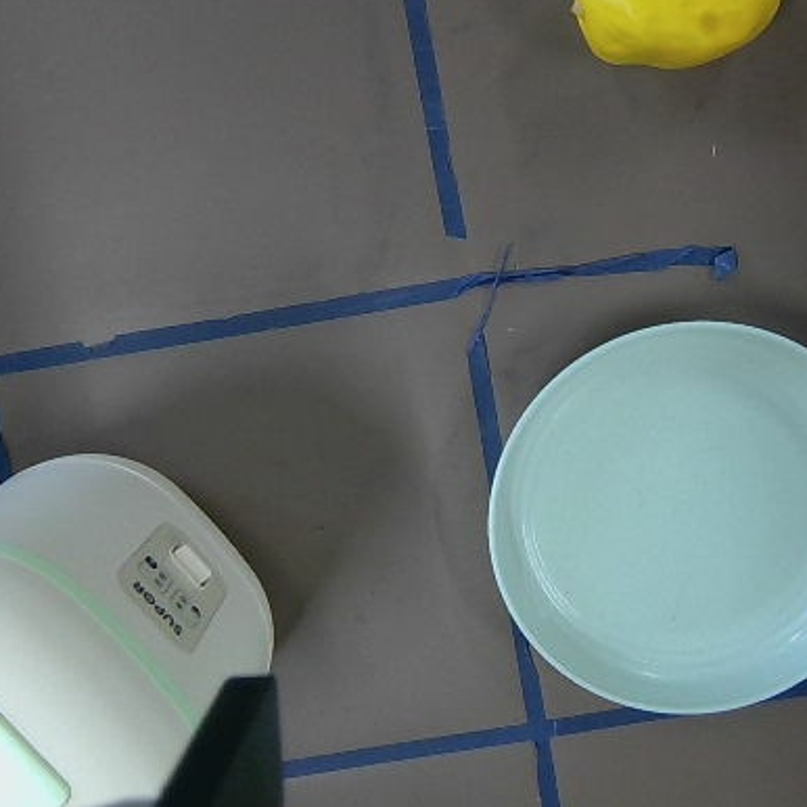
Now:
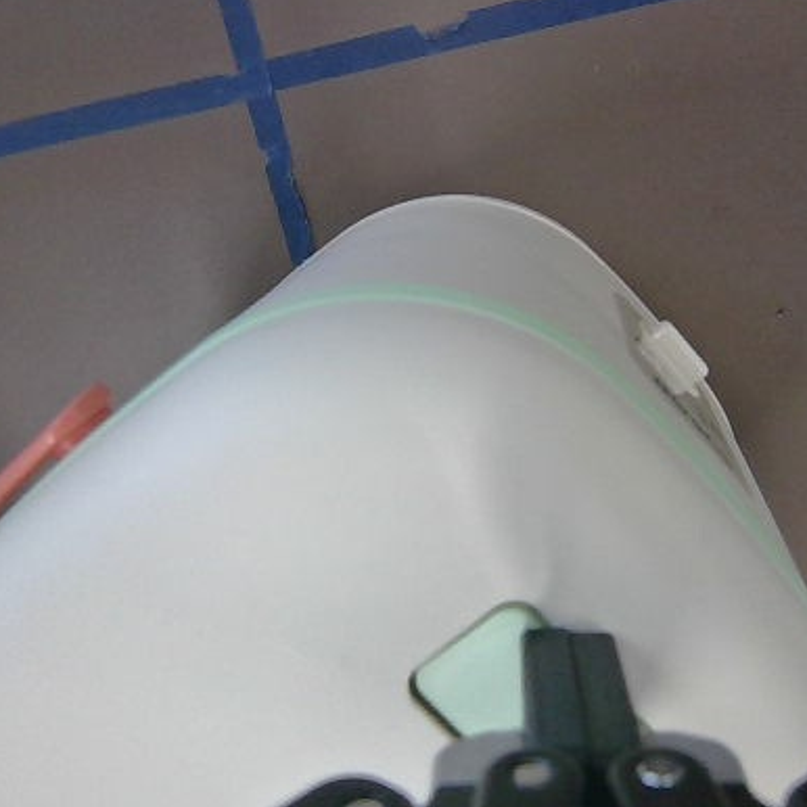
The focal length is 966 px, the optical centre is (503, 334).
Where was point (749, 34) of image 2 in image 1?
[290, 357]
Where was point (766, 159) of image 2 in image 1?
[305, 431]
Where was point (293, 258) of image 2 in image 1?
out of view
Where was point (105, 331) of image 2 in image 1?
out of view
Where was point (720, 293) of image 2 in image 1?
[281, 514]
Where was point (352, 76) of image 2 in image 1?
[40, 370]
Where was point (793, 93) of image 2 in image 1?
[319, 392]
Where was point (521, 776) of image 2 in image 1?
on the gripper
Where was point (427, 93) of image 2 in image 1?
[89, 382]
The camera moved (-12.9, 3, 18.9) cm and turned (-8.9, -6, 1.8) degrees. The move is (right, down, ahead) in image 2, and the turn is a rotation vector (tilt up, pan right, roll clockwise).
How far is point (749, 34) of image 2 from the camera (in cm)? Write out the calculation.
Match in image 1: (290, 357)
Lens distortion: small
With the camera's turn undone = (290, 357) rotated by (8.9, 6, -1.8) degrees = (391, 212)
Shift in x = 391 - 749 = -358 px
Pixels from centre = 391 - 503 = -112 px
Depth = (focal length · move right - pixels from centre · move ahead) / shift = (966 · (-12.9) - (-112) · 18.9) / (-358) = (-12461.4 - (-2116.8)) / (-358) = -10344.6 / (-358) = 28.9 cm
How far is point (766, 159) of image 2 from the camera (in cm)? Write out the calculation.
Match in image 1: (305, 431)
Lens distortion: small
With the camera's turn undone = (305, 431) rotated by (8.9, 6, -1.8) degrees = (410, 285)
Shift in x = 410 - 766 = -356 px
Pixels from centre = 410 - 503 = -93 px
Depth = (focal length · move right - pixels from centre · move ahead) / shift = (966 · (-12.9) - (-93) · 18.9) / (-356) = (-12461.4 - (-1757.7)) / (-356) = -10703.7 / (-356) = 30.1 cm
